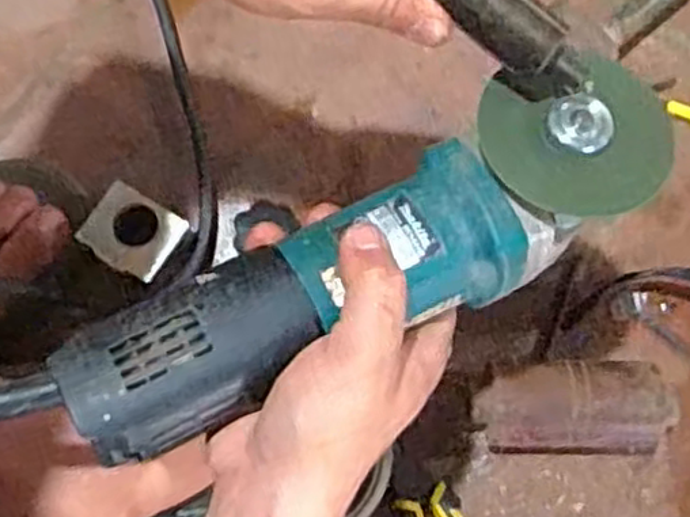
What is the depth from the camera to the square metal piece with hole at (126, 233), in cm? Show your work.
Edges: (94, 206), (169, 260)
Actual size parallel to the image plane ≈ 6.2 cm
Size in the image = sqrt((169 - 94)^2 + (260 - 206)^2) = 92 px
Focal length ≈ 890 px
Distance = focal length * actual size / size in the image = 890 * 6.2 / 92 = 60.0 cm
